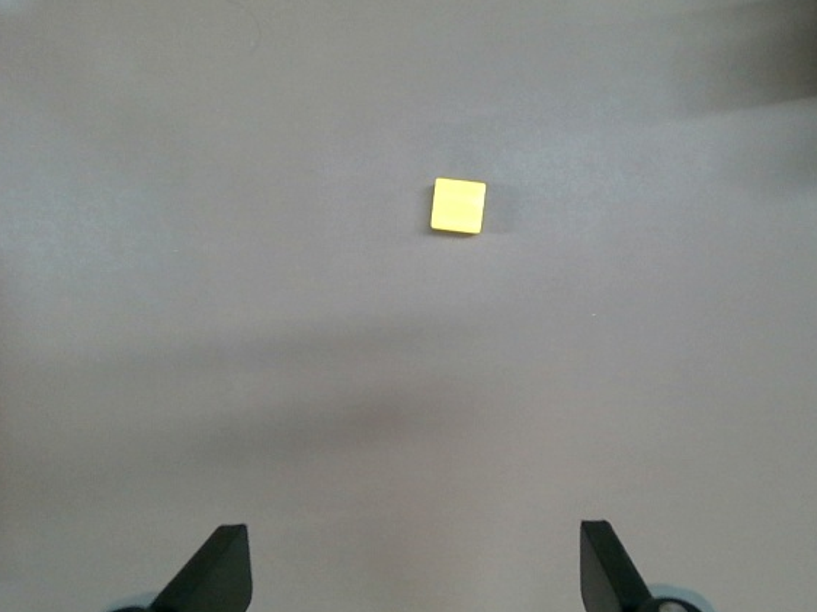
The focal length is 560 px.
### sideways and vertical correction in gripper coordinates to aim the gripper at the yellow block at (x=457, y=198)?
Shift 19 millimetres to the right and 141 millimetres up.

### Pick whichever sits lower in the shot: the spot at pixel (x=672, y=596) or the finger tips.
The spot at pixel (x=672, y=596) is lower in the shot.

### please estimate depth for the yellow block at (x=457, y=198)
552 millimetres, roughly.

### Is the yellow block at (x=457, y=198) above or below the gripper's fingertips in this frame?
In the frame, the yellow block at (x=457, y=198) is above the gripper's fingertips.

